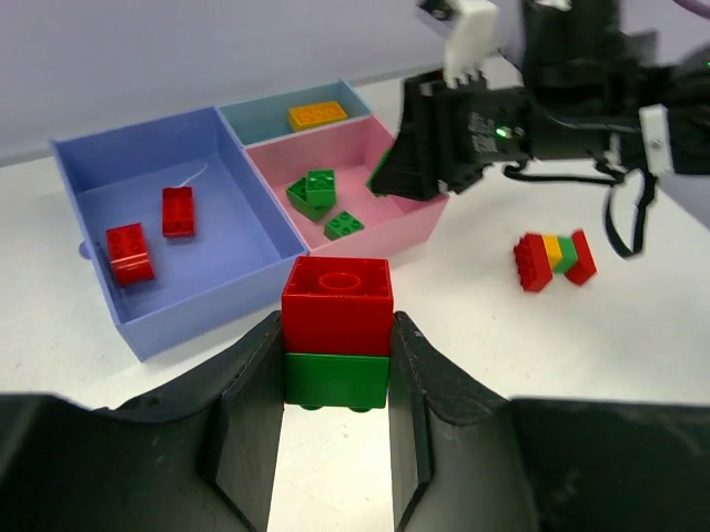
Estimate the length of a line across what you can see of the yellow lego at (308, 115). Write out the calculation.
True span ≈ 6.8 cm
Endpoints: (289, 120), (342, 108)
Span in pixels = √((342 − 289)² + (120 − 108)²) = 54 px
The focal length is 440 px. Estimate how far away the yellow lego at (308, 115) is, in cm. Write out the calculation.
Depth = focal length × true span / span in pixels = 440 × 6.8 / 54 = 55.4 cm
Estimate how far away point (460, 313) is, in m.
0.462
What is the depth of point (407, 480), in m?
0.080
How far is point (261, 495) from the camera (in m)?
0.100
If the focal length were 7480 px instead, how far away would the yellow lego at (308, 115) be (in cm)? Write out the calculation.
Depth = focal length × true span / span in pixels = 7480 × 6.8 / 54 = 941.9 cm
